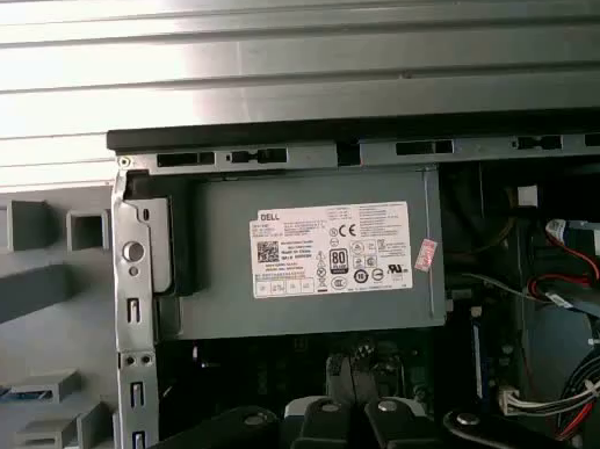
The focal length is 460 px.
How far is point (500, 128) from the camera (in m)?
0.215
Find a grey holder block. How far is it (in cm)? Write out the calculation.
Position in the image: (14, 225)
Endpoints: (8, 202), (11, 252)
Span in pixels = √((11 - 8)² + (252 - 202)²) = 50 px
Physical span ≈ 3.6 cm
Distance from the camera = focal length · physical span / span in pixels = 460 · 3.6 / 50 = 33.1 cm
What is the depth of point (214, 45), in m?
0.383
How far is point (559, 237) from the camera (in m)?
0.306
